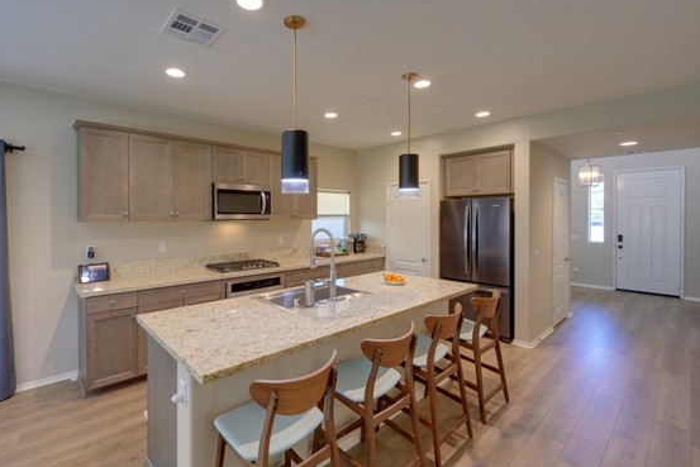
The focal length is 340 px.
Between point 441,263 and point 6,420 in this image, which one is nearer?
point 6,420

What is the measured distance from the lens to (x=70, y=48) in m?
2.35

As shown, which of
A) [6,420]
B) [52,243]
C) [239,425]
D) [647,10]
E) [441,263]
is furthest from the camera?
[441,263]

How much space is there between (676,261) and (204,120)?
8.32 meters

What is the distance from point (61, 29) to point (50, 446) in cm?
275

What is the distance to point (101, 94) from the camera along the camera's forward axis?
3.21 meters

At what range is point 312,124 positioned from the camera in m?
4.40

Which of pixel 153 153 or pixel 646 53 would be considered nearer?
pixel 646 53

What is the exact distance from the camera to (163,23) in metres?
2.08

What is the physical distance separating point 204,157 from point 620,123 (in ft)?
14.1

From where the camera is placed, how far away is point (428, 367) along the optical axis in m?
2.16

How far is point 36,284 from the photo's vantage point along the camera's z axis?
3.06m

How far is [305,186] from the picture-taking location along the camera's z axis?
2.25 meters

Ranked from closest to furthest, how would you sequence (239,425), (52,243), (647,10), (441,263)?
(239,425) → (647,10) → (52,243) → (441,263)

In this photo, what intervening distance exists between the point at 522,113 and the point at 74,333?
5.21 m

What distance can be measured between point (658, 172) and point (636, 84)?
15.9 ft

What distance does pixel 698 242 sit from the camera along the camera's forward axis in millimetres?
6276

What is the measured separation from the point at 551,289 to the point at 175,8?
5062mm

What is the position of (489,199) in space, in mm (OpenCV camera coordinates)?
(1737, -429, 4352)

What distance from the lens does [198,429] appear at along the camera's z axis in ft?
5.19

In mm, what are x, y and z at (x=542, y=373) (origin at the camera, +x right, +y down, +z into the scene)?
(1888, 1380, 3437)

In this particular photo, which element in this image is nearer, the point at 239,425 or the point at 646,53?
the point at 239,425

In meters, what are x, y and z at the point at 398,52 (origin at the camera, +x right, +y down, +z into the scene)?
(0.34, -1.31, 2.49)
